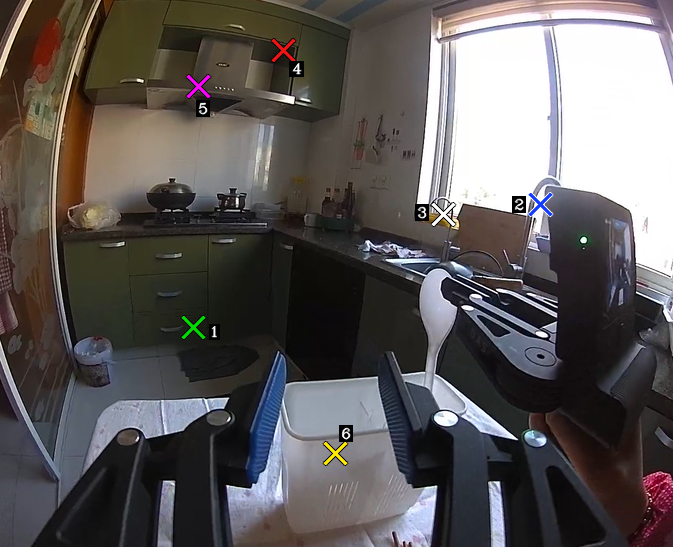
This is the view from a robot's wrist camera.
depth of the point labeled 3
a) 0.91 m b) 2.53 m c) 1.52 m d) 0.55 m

c) 1.52 m

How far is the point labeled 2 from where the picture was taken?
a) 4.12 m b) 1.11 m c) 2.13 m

b) 1.11 m

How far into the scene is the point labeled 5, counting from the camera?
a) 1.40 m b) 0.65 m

a) 1.40 m

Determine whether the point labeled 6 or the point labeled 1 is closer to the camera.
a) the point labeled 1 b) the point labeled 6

b) the point labeled 6

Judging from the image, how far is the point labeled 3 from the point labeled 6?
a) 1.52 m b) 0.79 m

a) 1.52 m

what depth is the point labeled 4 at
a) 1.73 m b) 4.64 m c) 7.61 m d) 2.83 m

a) 1.73 m

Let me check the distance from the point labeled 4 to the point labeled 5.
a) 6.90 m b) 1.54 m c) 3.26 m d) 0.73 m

d) 0.73 m

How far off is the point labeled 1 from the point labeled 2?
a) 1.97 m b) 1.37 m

a) 1.97 m

